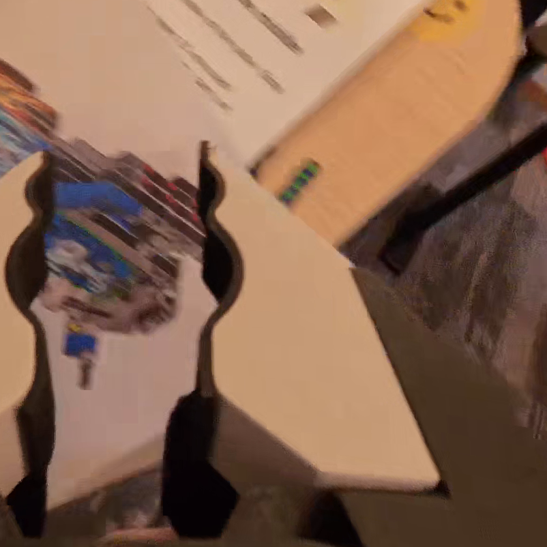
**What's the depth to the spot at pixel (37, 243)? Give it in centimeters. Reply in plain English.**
About 9.4 centimetres from the camera.

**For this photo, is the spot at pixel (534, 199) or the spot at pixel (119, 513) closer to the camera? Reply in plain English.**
the spot at pixel (119, 513)

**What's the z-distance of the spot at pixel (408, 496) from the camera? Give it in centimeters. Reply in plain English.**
The spot at pixel (408, 496) sits about 7.0 centimetres away.

